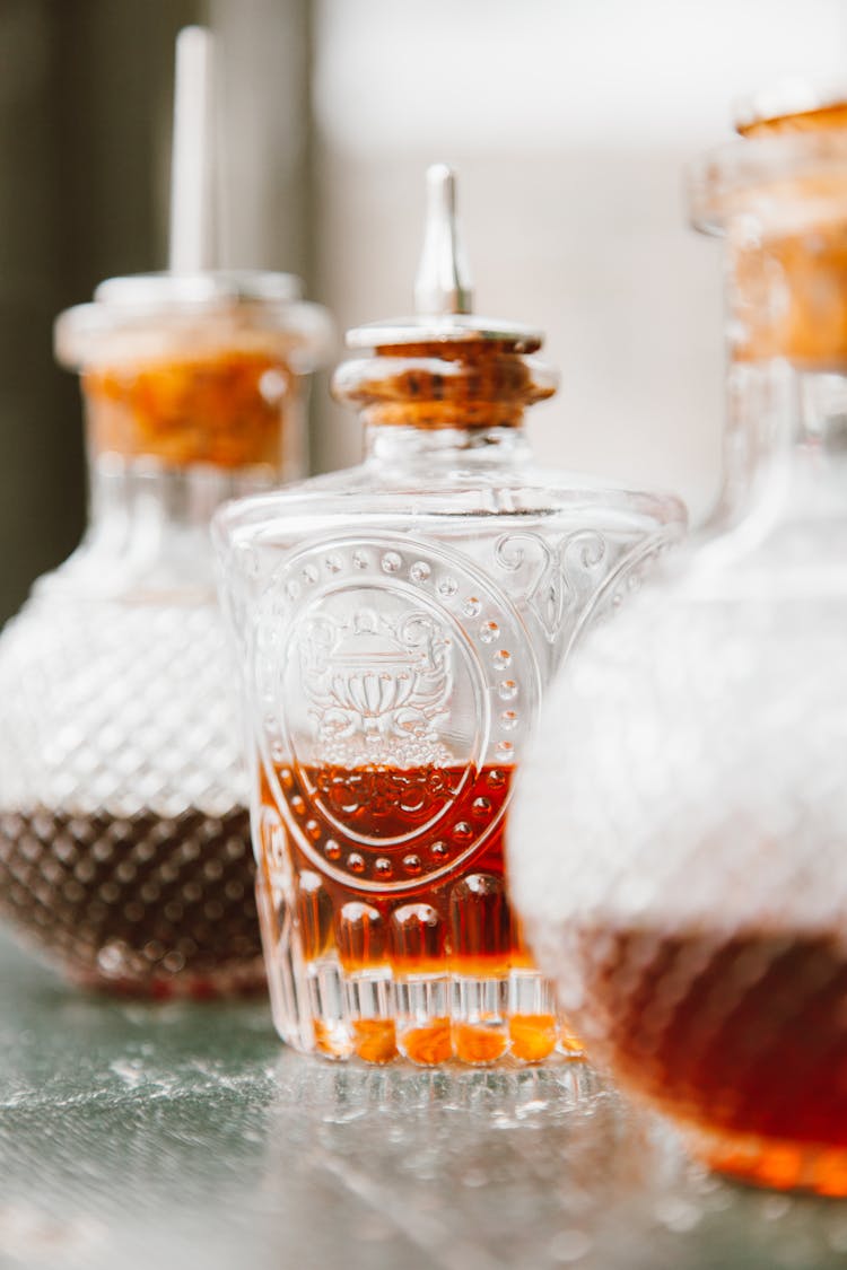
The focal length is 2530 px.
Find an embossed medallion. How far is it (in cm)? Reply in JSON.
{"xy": [389, 707], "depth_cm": 39.8}
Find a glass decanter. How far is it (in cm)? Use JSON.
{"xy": [418, 681], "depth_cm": 39.8}
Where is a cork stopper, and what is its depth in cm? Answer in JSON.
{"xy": [445, 344], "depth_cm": 40.6}
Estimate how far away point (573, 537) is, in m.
0.402
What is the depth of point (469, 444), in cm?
41.7
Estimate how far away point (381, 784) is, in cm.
39.9
